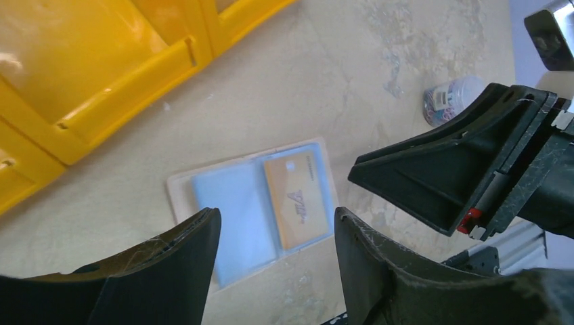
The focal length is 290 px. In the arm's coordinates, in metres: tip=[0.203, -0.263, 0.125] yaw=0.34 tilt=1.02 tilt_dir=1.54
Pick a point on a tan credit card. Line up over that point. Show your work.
Tan credit card: at (292, 175)
Going straight down, the gripper lands at: (212, 204)
Error right in the image ≈ 0.075 m
Error up in the image ≈ 0.028 m
Image right, in the arm's axes = (cos(yaw), sin(yaw)) = (cos(0.34), sin(0.34)) = (0.943, 0.333)
Image up, in the arm's axes = (-sin(yaw), cos(yaw)) = (-0.333, 0.943)
Move = error right × image right + error up × image up = 0.075 × (0.943, 0.333) + 0.028 × (-0.333, 0.943) = (0.061, 0.051) m
Goal = tip + move = (0.203, -0.263) + (0.061, 0.051) = (0.264, -0.212) m
Distance to move = √(0.061² + 0.051²) = 0.080 m
Lined up to begin with (within 0.02 m)? 0.080 ≥ 0.02, so no
